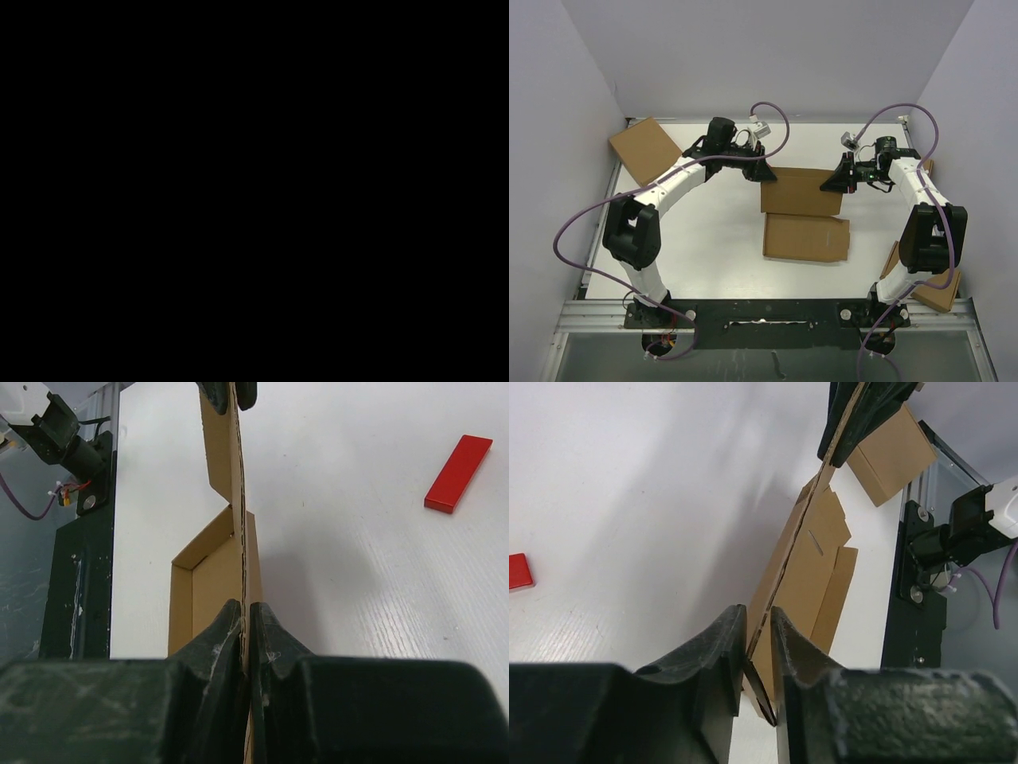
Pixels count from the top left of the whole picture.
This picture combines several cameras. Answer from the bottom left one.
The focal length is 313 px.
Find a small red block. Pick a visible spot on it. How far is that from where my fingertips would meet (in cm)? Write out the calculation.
Where the fingertips would meet: at (247, 609), depth ~ 14.9 cm
Small red block: at (458, 474), depth ~ 31.1 cm
Ahead = object depth - fingertip depth = 31.1 - 14.9 = 16.2 cm
Right of the fingertips ~ 21.0 cm
Down from the fingertips ~ -11.5 cm
Straight-line distance = sqrt(ahead**2 + right**2 + down**2) = sqrt(16.2**2 + 21.0**2 + (-11.5)**2) = 28.9 cm
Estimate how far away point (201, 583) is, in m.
0.374
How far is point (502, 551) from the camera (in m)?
0.281
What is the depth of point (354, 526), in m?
0.348
